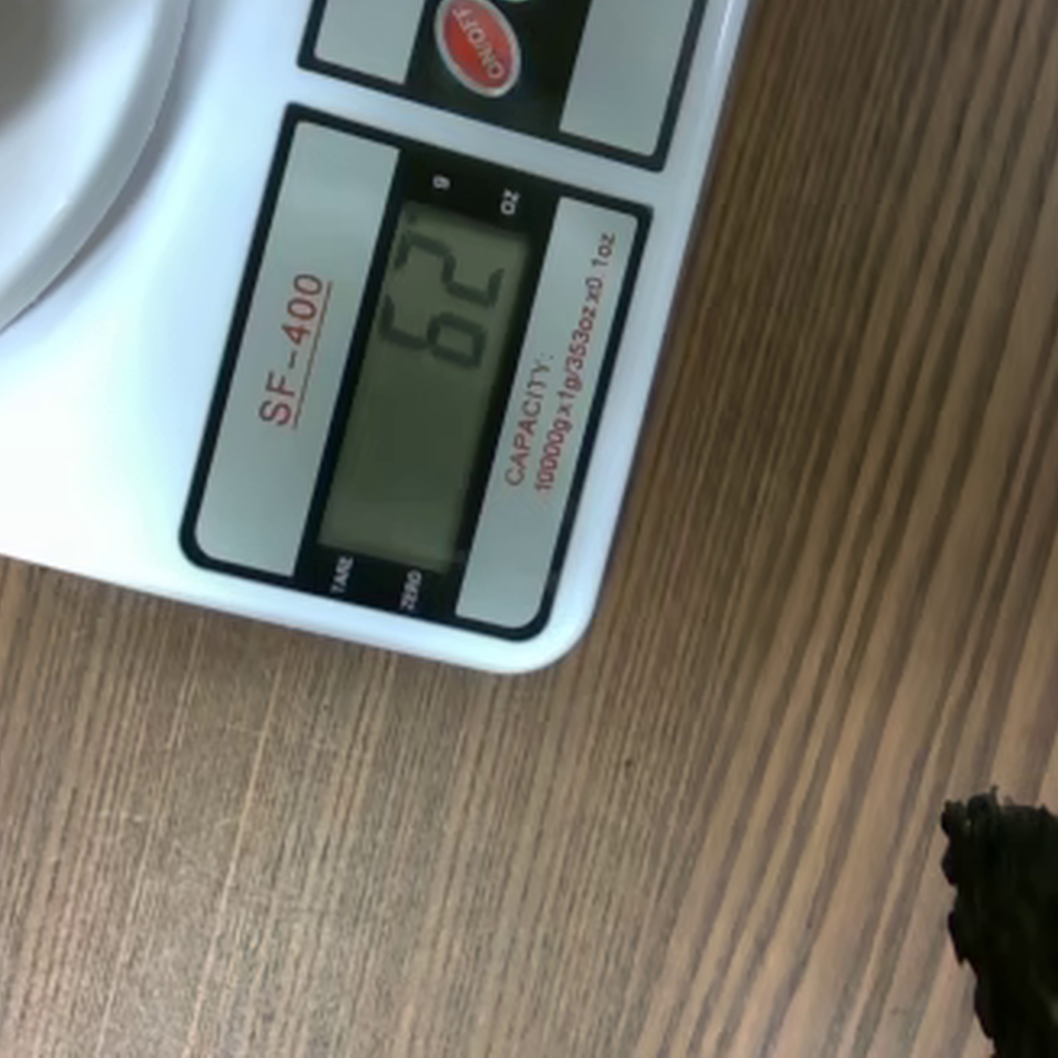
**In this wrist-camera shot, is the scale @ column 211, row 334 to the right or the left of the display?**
left

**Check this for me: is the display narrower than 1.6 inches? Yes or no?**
yes

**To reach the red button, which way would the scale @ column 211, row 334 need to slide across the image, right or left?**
right

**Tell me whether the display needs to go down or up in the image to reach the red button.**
up

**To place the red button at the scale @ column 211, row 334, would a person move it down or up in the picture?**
down

